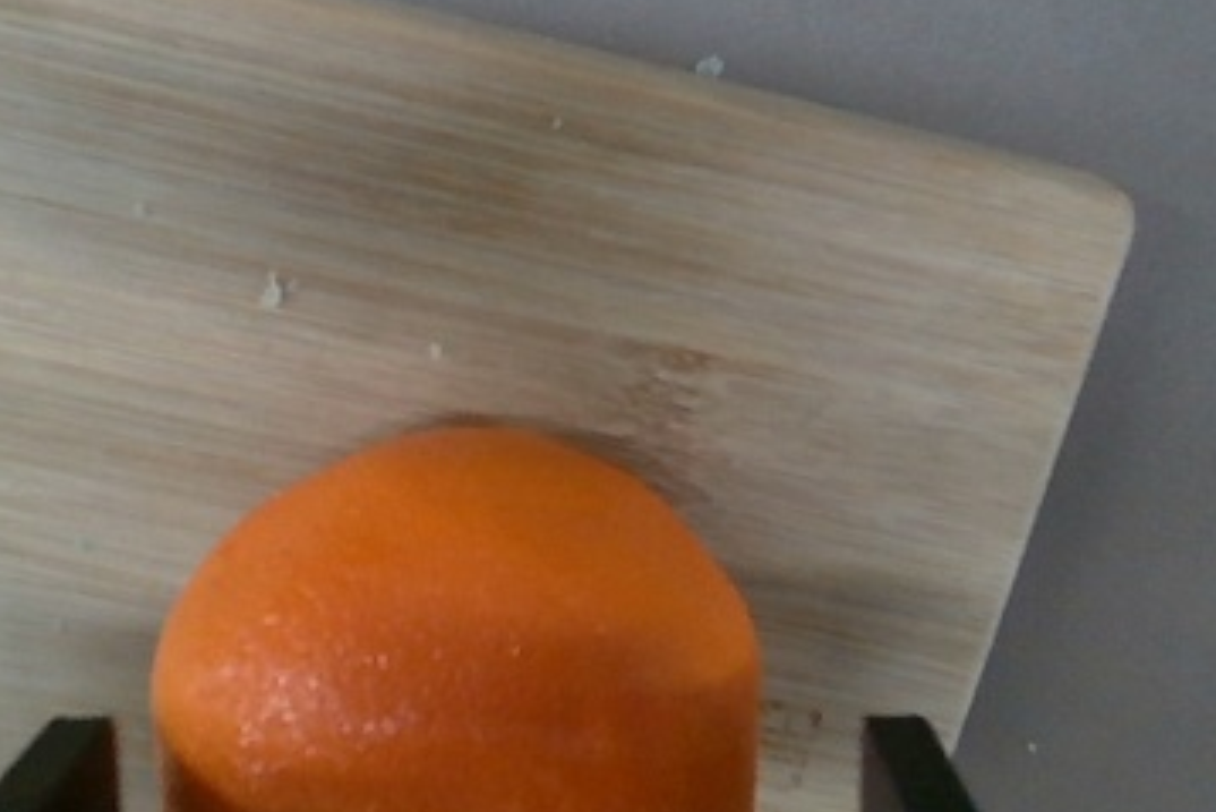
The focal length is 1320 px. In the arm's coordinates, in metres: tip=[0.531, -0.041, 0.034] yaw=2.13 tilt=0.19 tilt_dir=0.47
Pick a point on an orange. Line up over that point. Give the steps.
Orange: at (456, 698)
Where the gripper would land: (492, 750)
Error right in the picture ≈ 0.000 m
Error up in the picture ≈ 0.024 m
Picture right, in the arm's axes = (cos(yaw), sin(yaw)) = (cos(2.13), sin(2.13)) = (-0.531, 0.848)
Picture up, in the arm's axes = (-sin(yaw), cos(yaw)) = (-0.848, -0.531)
Move = error right × picture right + error up × picture up = 0.000 × (-0.531, 0.848) + 0.024 × (-0.848, -0.531) = (-0.020, -0.013) m
New position = tip + move = (0.531, -0.041) + (-0.020, -0.013) = (0.511, -0.054) m
Length of the move = √((-0.020)² + (-0.013)²) = 0.024 m
Lined up before the move (within 0.02 m)? 0.024 ≥ 0.02, so no
